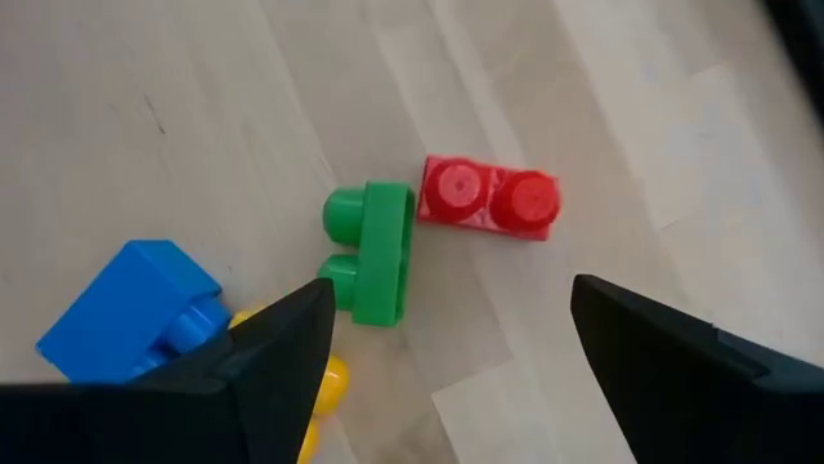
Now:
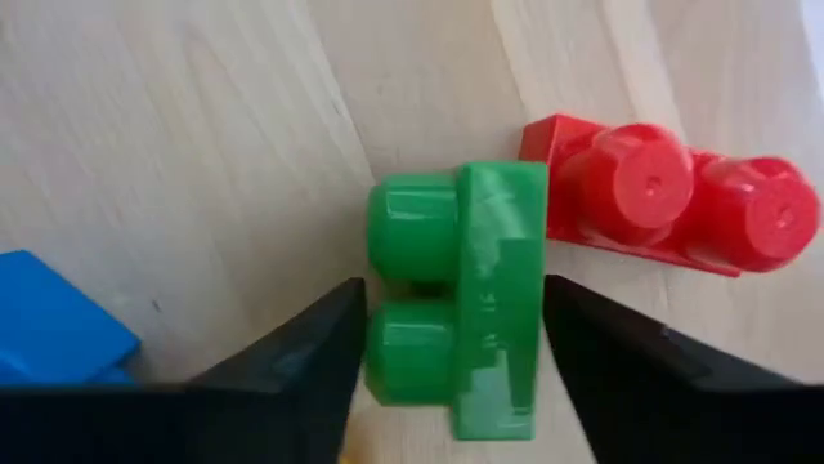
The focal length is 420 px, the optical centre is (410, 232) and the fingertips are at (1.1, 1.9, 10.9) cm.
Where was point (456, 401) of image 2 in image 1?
[353, 307]
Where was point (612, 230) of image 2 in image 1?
[440, 209]
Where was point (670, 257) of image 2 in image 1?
[496, 228]
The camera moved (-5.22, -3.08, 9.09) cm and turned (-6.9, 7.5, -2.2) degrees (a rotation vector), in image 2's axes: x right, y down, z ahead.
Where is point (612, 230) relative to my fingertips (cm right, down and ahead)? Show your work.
In image 1: (440, 209)
Lens distortion: small
With the camera's turn undone = (440, 209) rotated by (6.9, -7.5, 2.2) degrees = (387, 158)
Shift in x = 387 - 612 = -225 px
Pixels from centre = 387 - 410 = -23 px
Depth = (focal length * move right - pixels from centre * move ahead) / shift = (420 * (-5.22) - (-23) * 9.09) / (-225) = (-2192.4 - (-209.07)) / (-225) = -1983.33 / (-225) = 8.8 cm
Right of the camera = (x - centre x) * depth / focal length = (612 - 410) * 8.8 / 420 = 4.2 cm
Down from the camera = (y - centre y) * depth / focal length = (230 - 232) * 8.8 / 420 = 0.0 cm
From the fingertips = (right, down, depth) - fingertips = (4.2, 0.0, 8.8) - (1.1, 1.9, 10.9) = (3.1, -1.9, -2.1) cm
If I closed now, would that point be between the fingertips? no
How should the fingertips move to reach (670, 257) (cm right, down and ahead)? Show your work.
In image 1: (496, 228)
Lens distortion: small
With the camera's turn undone = (496, 228) rotated by (6.9, -7.5, 2.2) degrees = (441, 180)
Shift in x = 441 - 670 = -229 px
Pixels from centre = 441 - 410 = 31 px
Depth = (focal length * move right - pixels from centre * move ahead) / shift = (420 * (-5.22) - 31 * 9.09) / (-229) = (-2192.4 - 281.79) / (-229) = -2474.19 / (-229) = 10.8 cm
Right of the camera = (x - centre x) * depth / focal length = (670 - 410) * 10.8 / 420 = 6.7 cm
Down from the camera = (y - centre y) * depth / focal length = (257 - 232) * 10.8 / 420 = 0.6 cm
From the fingertips = (right, down, depth) - fingertips = (6.7, 0.6, 10.8) - (1.1, 1.9, 10.9) = (5.6, -1.3, -0.1) cm
If I closed now, would that point be between the fingertips? no
